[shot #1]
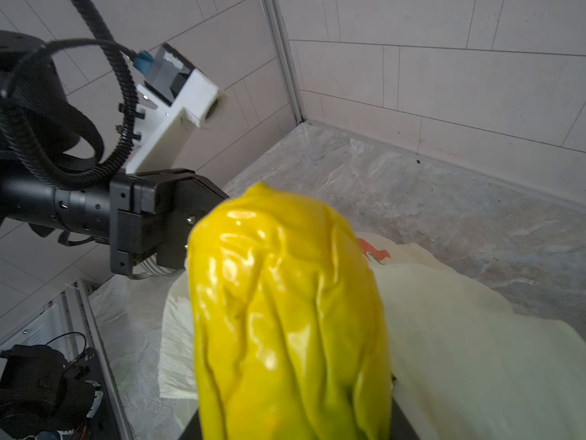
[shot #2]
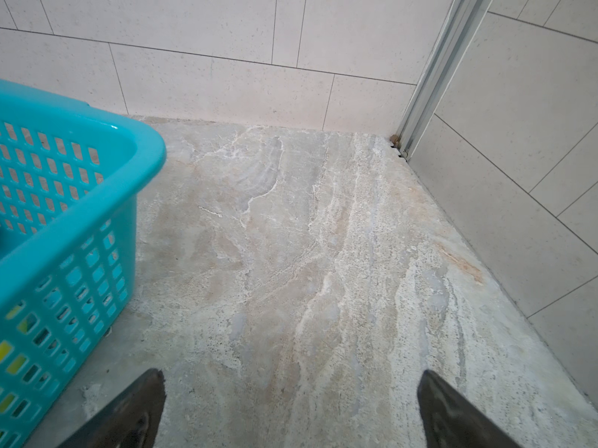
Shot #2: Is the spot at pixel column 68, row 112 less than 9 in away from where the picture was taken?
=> yes
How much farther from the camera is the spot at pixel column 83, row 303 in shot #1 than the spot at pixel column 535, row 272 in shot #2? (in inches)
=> 13.0 in
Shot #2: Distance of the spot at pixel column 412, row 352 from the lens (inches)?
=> ~7.3 in
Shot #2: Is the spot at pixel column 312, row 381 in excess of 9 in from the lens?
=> no
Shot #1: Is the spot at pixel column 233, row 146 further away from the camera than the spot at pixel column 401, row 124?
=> yes
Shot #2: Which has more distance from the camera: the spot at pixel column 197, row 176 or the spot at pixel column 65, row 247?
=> the spot at pixel column 197, row 176
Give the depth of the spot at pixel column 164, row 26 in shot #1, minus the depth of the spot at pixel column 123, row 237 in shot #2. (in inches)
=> 17.5 in
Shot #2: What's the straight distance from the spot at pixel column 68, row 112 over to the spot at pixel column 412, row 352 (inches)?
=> ~10.2 in
